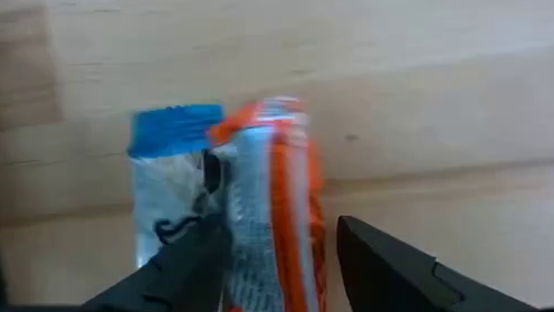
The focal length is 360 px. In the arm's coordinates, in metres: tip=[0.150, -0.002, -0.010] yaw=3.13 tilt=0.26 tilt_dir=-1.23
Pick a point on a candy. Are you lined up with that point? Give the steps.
Candy: pixel (268, 226)
Where the gripper would land: (282, 230)
Gap right in the image ≈ -0.003 m
Gap up in the image ≈ 0.007 m
Image right, in the arm's axes = (cos(yaw), sin(yaw)) = (cos(3.13), sin(3.13)) = (-1.000, 0.012)
Image up, in the arm's axes = (-sin(yaw), cos(yaw)) = (-0.012, -1.000)
Move = gap right × image right + gap up × image up = -0.003 × (-1.000, 0.012) + 0.007 × (-0.012, -1.000) = (0.003, -0.007) m
Target = tip + move = (0.150, -0.002) + (0.003, -0.007) = (0.153, -0.009) m
Length of the move = √(0.003² + (-0.007)²) = 0.008 m
Lined up (within 0.02 m)? 0.008 < 0.02, so yes
